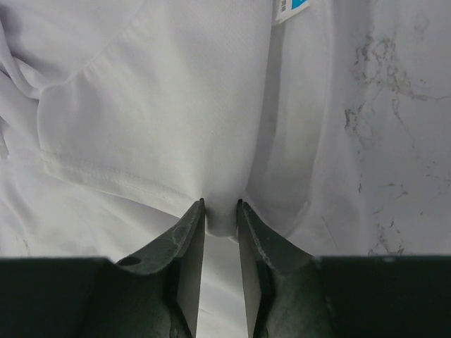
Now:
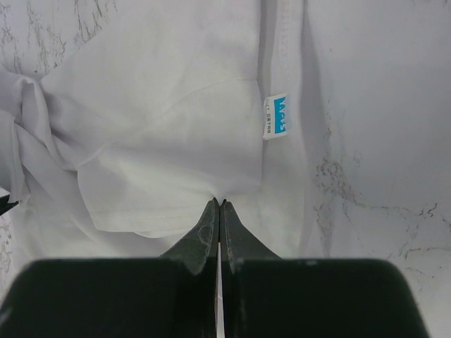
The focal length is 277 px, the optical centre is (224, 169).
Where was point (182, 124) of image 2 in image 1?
[168, 18]
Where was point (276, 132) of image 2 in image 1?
[294, 6]
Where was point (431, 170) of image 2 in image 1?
out of view
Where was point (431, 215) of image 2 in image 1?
out of view
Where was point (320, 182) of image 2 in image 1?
[361, 72]
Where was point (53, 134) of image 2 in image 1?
[13, 55]
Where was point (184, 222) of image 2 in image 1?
[179, 149]
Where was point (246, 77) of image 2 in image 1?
out of view
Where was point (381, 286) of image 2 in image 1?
on the gripper
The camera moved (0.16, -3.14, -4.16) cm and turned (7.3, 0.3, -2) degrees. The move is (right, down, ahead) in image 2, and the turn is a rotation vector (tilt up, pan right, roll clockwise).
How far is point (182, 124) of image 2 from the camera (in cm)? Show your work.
In image 1: (168, 18)
Lens distortion: small
With the camera's turn undone = (168, 18) rotated by (-7.3, -0.3, 2) degrees = (174, 59)
Shift in y = 59 − 124 = -65 px
Pixels from centre = 59 − 169 = -110 px
Depth = (focal length × move down − pixels from centre × move ahead) ÷ shift = (277 × (-3.14) − (-110) × (-4.16)) ÷ (-65) = (-869.78 − 457.6) ÷ (-65) = -1327.38 ÷ (-65) = 20.4 cm
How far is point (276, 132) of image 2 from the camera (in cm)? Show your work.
In image 1: (294, 6)
Lens distortion: small
With the camera's turn undone = (294, 6) rotated by (-7.3, -0.3, 2) degrees = (293, 53)
Shift in y = 53 − 132 = -79 px
Pixels from centre = 53 − 169 = -116 px
Depth = (focal length × move down − pixels from centre × move ahead) ÷ shift = (277 × (-3.14) − (-116) × (-4.16)) ÷ (-79) = (-869.78 − 482.56) ÷ (-79) = -1352.34 ÷ (-79) = 17.1 cm
